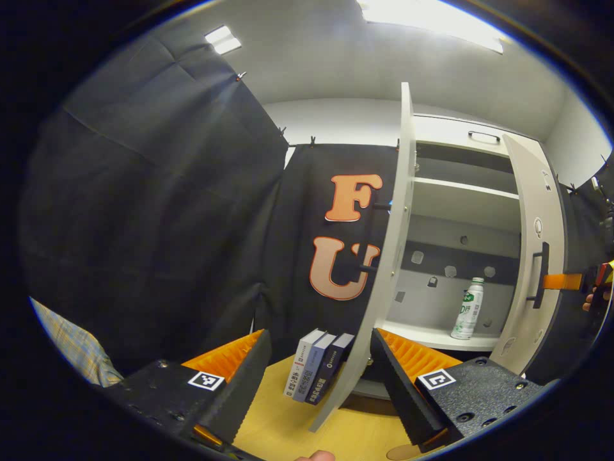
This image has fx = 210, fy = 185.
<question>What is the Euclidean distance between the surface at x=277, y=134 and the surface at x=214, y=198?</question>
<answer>Around 60.7 cm.</answer>
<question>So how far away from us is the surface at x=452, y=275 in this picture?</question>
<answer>58.1 cm or so.</answer>
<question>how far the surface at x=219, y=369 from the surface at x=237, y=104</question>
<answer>I get 91.9 cm.</answer>
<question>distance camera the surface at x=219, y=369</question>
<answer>Close to 8.0 cm.</answer>
